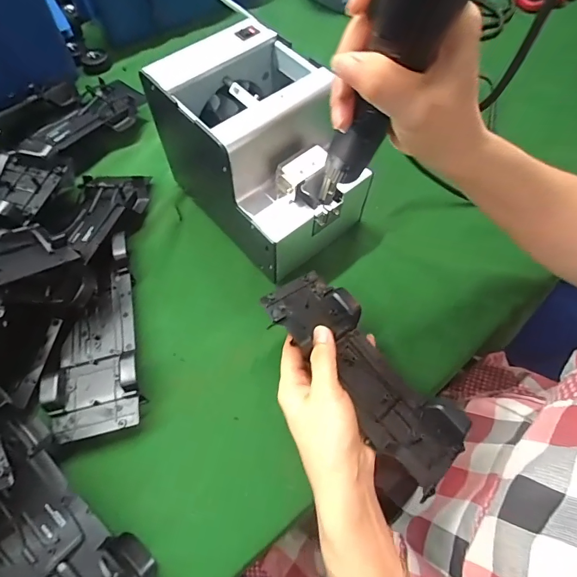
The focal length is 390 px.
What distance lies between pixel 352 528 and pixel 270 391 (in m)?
0.13

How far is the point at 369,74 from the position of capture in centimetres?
20.2

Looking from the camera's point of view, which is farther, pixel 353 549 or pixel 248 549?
pixel 248 549

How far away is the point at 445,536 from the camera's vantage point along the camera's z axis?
0.35 m

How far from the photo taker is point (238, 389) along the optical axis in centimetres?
35.9

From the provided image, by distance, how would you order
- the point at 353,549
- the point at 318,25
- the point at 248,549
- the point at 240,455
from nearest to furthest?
the point at 353,549 → the point at 248,549 → the point at 240,455 → the point at 318,25

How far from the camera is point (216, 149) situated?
30.5 cm

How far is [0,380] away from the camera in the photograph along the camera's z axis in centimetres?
32.8

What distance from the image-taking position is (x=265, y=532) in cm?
30.8

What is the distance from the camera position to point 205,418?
34.6 cm

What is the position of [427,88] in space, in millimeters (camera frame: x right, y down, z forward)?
(74, -107, 211)

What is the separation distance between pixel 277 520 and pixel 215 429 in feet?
0.29

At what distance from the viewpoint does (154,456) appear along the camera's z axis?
1.080ft

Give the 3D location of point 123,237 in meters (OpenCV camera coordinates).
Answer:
(-0.163, -0.050, 0.388)

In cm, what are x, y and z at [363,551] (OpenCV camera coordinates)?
(5.1, 17.7, 26.5)

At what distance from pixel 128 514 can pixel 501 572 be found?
0.26 metres

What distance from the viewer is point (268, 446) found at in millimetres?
338

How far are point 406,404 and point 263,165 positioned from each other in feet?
0.79

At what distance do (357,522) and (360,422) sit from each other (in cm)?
6.7

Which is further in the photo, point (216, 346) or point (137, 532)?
point (216, 346)

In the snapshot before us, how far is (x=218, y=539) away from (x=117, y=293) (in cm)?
23.3

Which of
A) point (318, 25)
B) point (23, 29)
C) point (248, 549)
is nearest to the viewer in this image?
point (248, 549)

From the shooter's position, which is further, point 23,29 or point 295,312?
point 23,29
